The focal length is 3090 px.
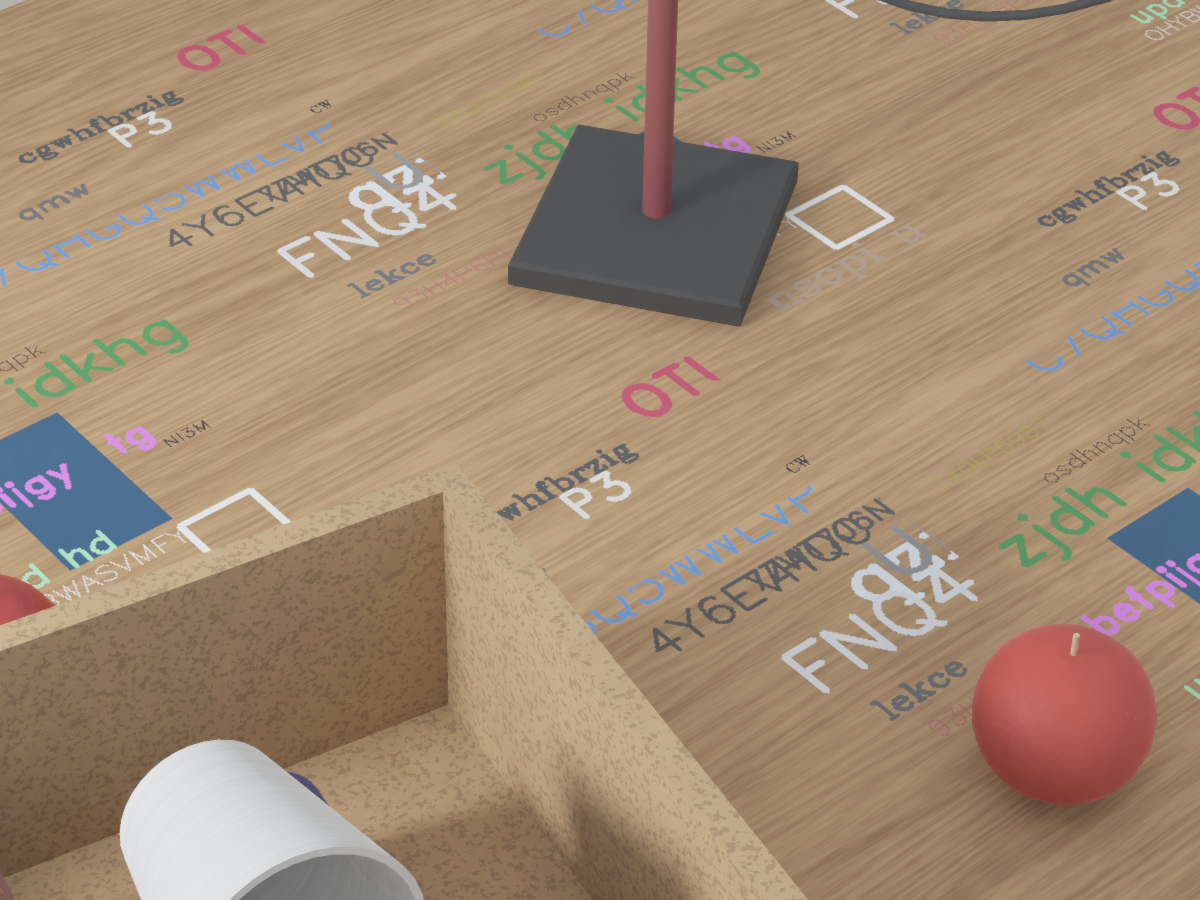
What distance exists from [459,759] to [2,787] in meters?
0.187

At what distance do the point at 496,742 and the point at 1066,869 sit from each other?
230 millimetres

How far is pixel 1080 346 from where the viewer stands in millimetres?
1456

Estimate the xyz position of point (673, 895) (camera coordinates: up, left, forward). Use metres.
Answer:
(-0.160, -0.026, 1.112)

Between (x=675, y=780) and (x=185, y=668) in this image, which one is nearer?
(x=675, y=780)

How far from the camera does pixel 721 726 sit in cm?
126.5

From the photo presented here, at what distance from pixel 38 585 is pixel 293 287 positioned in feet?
0.752

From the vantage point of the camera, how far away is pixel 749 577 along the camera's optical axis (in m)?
1.333

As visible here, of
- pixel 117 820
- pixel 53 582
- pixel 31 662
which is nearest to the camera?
pixel 31 662

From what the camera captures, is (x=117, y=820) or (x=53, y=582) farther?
(x=53, y=582)

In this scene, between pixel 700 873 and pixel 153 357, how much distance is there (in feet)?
1.556

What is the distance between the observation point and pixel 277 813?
1034 mm

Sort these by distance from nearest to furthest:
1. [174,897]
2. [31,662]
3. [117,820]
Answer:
[174,897]
[31,662]
[117,820]

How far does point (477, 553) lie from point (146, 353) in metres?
0.323

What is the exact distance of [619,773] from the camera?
1.121 meters

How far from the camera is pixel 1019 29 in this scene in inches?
65.40

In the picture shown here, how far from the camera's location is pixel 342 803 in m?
1.226

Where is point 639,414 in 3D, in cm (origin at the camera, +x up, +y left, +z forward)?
(1.6, -1.8, 141.4)

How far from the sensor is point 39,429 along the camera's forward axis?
1.401 meters

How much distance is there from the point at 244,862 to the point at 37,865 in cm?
21.5

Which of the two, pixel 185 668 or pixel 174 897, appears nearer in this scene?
pixel 174 897

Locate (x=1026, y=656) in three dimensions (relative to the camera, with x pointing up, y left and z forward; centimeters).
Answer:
(-8.1, -16.7, 120.8)

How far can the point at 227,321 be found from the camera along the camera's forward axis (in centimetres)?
146.2
